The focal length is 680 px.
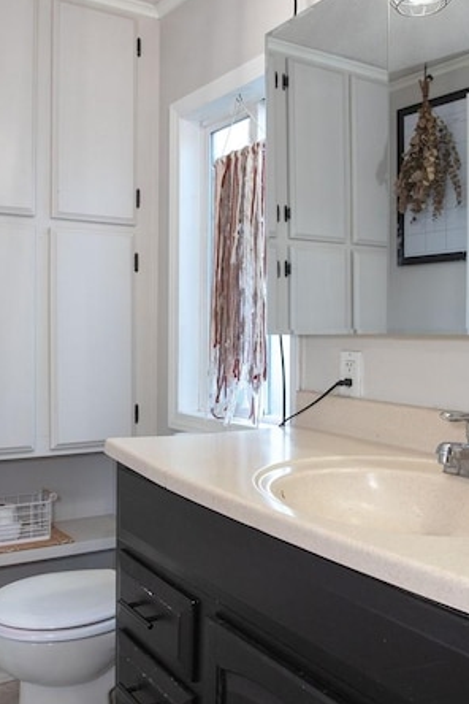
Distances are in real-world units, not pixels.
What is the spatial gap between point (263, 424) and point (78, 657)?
0.90 metres

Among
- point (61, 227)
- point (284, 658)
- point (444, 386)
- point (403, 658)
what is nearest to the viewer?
point (403, 658)

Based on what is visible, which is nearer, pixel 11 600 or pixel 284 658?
pixel 284 658

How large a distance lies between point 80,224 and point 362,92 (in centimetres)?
127

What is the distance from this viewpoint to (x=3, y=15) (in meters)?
2.36

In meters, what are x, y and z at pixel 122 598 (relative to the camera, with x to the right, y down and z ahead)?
(-0.26, 0.58, 1.58)

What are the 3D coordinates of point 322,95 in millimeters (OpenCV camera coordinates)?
(229, -669, 1774)

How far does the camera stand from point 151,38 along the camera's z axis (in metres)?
2.68

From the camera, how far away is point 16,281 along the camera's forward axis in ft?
7.92

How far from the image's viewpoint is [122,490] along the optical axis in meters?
1.59

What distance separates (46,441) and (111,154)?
1114 millimetres

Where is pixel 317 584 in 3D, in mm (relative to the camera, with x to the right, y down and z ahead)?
(117, 328, 961)

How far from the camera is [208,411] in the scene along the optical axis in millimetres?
2573

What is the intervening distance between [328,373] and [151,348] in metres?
1.06

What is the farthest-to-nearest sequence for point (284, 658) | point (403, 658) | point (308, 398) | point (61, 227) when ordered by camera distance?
point (61, 227) > point (308, 398) > point (284, 658) > point (403, 658)

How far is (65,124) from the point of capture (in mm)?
2488

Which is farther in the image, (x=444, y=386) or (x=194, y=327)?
(x=194, y=327)

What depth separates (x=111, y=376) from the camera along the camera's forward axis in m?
2.62

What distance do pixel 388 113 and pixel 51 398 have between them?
156 centimetres

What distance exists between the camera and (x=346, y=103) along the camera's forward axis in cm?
170

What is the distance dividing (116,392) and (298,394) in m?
0.94

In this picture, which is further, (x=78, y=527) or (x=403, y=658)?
(x=78, y=527)

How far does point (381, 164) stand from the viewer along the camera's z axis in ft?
5.26
